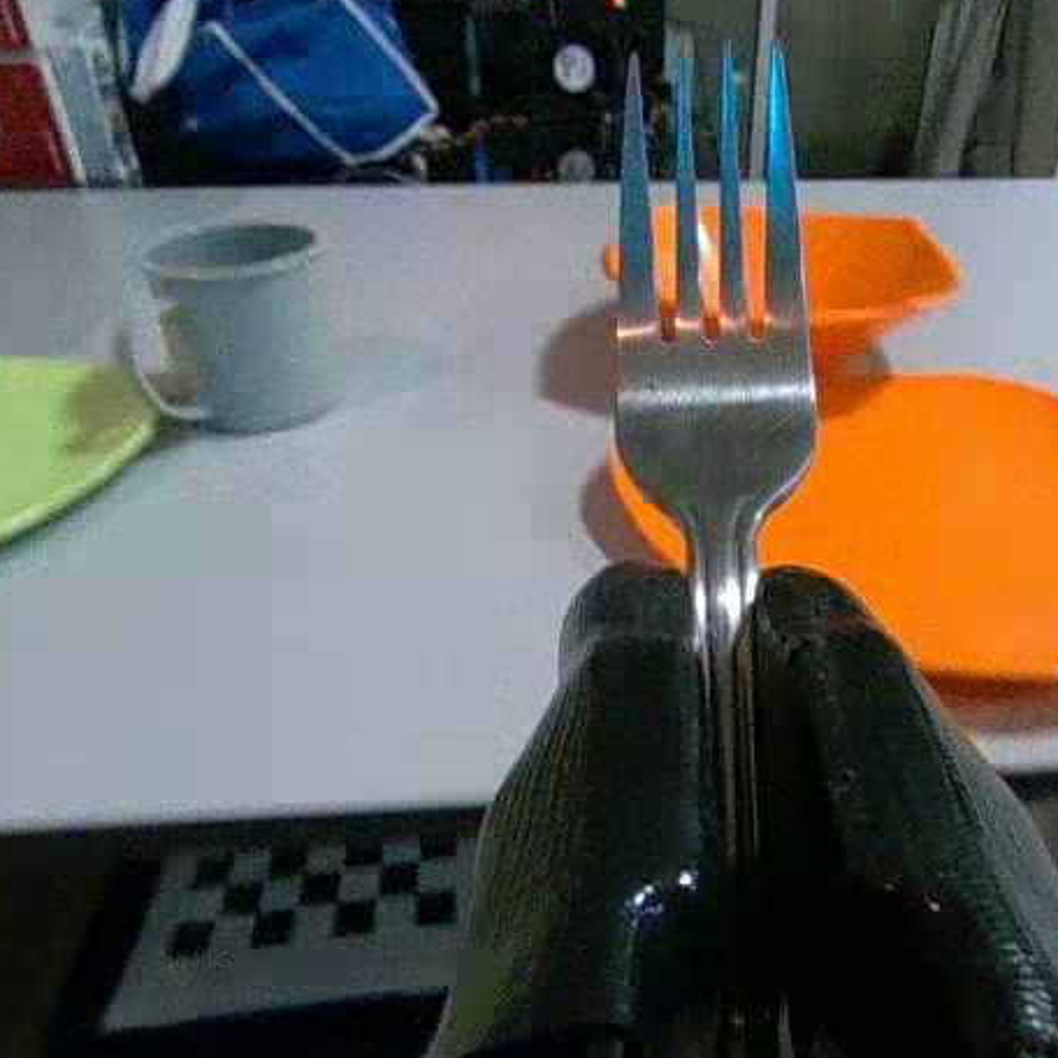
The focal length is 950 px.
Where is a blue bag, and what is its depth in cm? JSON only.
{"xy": [295, 70], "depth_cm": 85.9}
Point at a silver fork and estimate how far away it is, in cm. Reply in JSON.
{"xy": [718, 414], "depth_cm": 11.5}
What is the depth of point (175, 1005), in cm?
66.4
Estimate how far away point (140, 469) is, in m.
0.398
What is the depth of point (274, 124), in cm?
86.7
